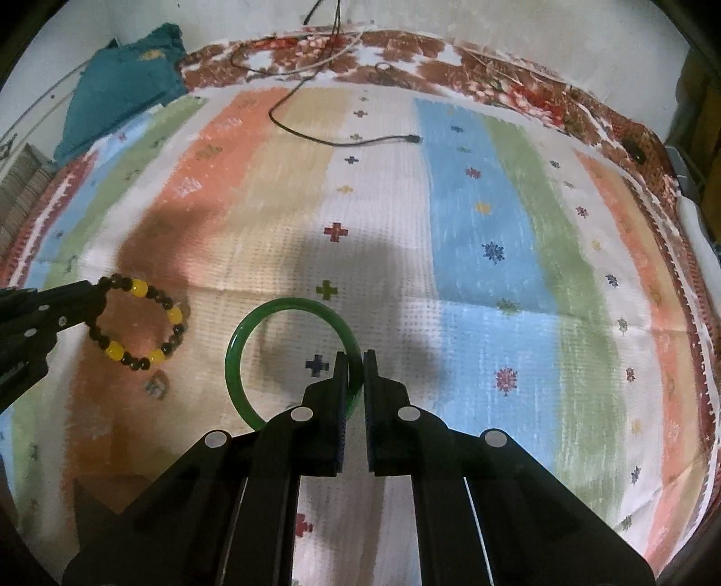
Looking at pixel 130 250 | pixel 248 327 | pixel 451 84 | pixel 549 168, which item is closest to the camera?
pixel 248 327

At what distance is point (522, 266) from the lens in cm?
22.4

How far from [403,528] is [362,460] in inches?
2.26

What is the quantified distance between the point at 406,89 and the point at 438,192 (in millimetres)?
300

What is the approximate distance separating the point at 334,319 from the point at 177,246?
0.632ft

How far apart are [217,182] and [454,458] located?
0.318 metres

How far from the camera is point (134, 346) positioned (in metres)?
0.172

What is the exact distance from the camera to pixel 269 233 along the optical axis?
0.228 meters

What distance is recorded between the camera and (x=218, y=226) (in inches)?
9.15

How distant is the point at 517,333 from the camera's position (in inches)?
7.60

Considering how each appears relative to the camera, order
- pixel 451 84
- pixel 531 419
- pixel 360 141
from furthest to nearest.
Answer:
pixel 451 84 > pixel 360 141 > pixel 531 419

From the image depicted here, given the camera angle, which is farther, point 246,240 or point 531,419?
point 246,240

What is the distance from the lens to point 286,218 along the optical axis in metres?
0.236

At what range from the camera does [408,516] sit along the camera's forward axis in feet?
0.435

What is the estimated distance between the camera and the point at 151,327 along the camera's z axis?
0.183 metres

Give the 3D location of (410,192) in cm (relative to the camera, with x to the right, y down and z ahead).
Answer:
(5.0, -10.2, 25.9)

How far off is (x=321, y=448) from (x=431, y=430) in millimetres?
31

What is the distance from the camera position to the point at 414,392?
0.173m

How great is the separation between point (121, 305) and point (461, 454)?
0.280 meters

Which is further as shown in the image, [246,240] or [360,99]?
[360,99]

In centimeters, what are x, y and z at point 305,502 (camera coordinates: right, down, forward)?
(-3.4, 13.2, 13.8)

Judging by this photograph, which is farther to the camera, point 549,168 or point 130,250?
point 549,168

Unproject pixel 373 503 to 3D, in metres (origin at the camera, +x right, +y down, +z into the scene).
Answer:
(0.009, 0.130, 0.137)
